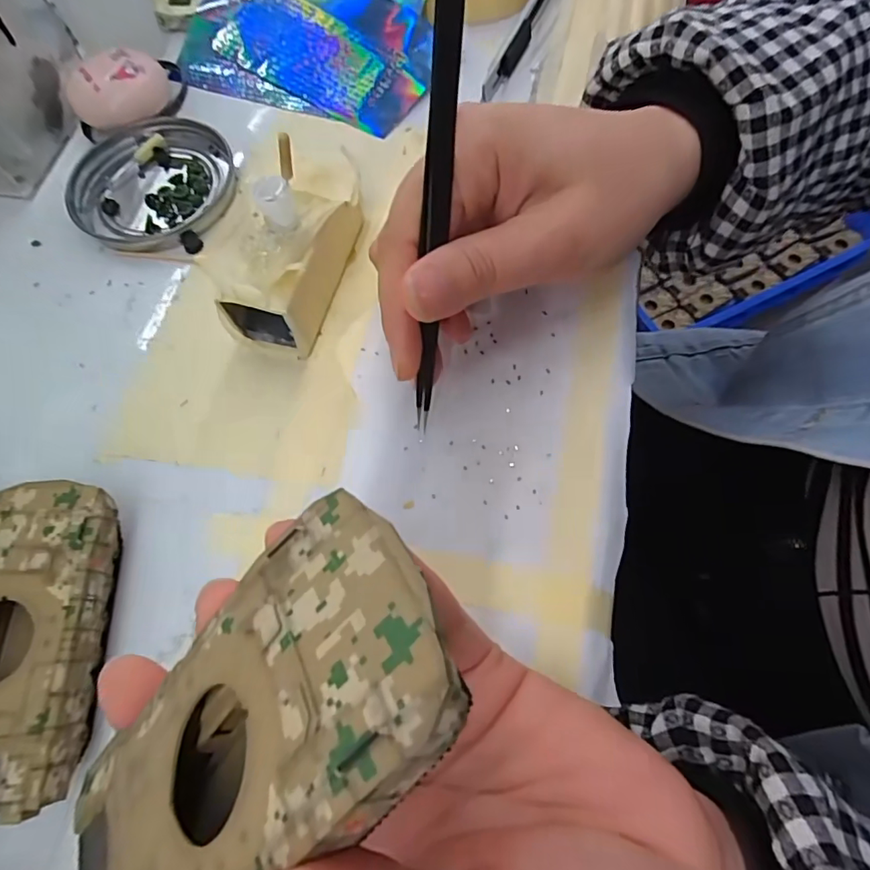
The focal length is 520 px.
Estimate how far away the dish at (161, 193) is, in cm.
25.6
